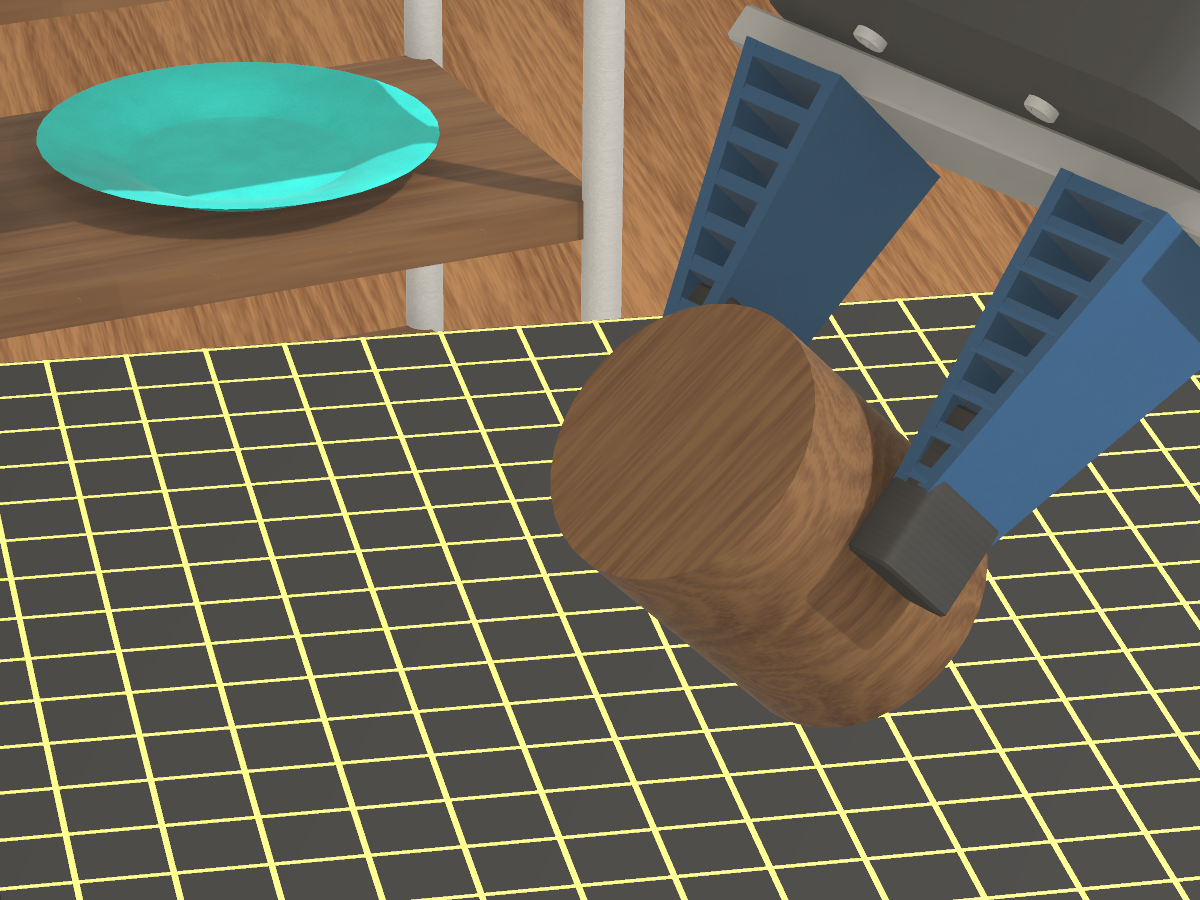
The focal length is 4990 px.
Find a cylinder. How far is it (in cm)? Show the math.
Position in the image: (749, 514)
Edge pixels: (597, 369), (947, 664)
Apparent size = √((947 − 597)² + (664 − 369)²) = 458 px
Physical size ≈ 6.5 cm
Distance = focal length × physical size / apparent size = 4990 × 6.5 / 458 = 70.8 cm
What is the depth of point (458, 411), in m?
1.014
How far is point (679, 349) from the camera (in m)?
0.689
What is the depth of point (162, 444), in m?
0.998
